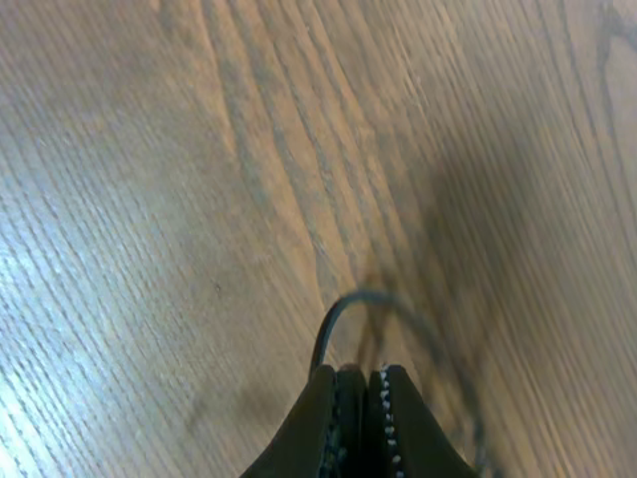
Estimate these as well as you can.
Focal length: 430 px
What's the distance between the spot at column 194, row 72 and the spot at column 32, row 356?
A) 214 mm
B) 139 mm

B

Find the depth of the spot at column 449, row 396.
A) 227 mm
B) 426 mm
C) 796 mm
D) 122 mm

A

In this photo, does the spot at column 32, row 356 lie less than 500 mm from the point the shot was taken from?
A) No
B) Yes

B

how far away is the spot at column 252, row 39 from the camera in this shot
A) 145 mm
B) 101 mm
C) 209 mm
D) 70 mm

C

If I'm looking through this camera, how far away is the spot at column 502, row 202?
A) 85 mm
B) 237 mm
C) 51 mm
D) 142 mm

B

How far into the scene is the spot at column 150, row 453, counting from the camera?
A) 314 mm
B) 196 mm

B

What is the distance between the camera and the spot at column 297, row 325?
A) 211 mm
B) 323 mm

A

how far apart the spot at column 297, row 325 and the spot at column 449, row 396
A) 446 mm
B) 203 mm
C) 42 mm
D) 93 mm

D

